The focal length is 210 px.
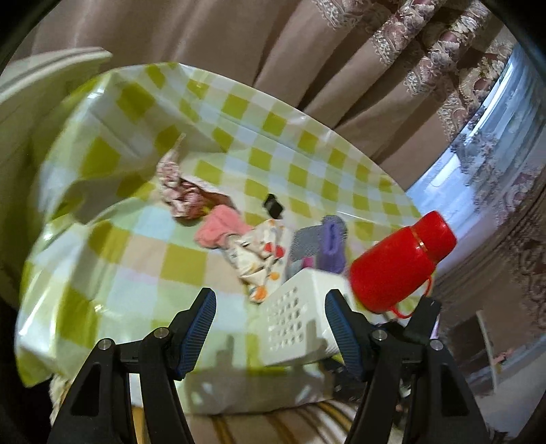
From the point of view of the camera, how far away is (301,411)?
0.655 feet

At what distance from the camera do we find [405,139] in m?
0.565

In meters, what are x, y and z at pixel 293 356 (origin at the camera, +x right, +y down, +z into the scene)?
(0.022, 0.111, 0.170)

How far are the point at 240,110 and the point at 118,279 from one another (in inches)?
18.19

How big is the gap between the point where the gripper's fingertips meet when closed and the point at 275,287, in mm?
146

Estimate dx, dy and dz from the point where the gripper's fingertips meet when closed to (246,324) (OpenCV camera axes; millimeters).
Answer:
(-28, 76, 114)

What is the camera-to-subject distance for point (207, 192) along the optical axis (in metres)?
0.307

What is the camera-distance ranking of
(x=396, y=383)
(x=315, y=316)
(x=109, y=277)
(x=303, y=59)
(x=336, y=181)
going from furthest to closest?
(x=336, y=181)
(x=303, y=59)
(x=109, y=277)
(x=315, y=316)
(x=396, y=383)

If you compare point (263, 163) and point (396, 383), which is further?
point (263, 163)

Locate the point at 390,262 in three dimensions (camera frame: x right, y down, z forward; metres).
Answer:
(0.221, 0.049, 0.335)

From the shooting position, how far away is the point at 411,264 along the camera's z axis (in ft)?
1.007

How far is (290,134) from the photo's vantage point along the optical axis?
523 mm

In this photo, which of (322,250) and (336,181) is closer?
(322,250)

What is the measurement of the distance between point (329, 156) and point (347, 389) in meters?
0.582

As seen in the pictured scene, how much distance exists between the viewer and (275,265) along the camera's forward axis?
286 mm

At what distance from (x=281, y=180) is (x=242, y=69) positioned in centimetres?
31.9

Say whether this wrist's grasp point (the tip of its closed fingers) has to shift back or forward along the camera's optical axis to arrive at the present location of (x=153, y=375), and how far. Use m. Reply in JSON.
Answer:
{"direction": "back", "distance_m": 0.081}

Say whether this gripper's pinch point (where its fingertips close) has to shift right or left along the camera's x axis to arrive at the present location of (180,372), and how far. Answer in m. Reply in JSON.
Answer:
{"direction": "left", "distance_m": 0.032}

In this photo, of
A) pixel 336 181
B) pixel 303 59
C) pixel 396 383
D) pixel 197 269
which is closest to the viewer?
pixel 396 383

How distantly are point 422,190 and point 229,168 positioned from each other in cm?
94.9

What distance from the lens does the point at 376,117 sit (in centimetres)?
48.8

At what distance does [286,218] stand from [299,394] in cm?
32.6

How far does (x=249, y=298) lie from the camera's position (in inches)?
10.72

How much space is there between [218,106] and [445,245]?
1.879 feet

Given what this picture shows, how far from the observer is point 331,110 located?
0.500 meters

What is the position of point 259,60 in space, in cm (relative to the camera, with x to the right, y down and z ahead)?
(-2.6, -44.2, 39.7)

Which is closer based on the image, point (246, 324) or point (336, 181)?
point (246, 324)
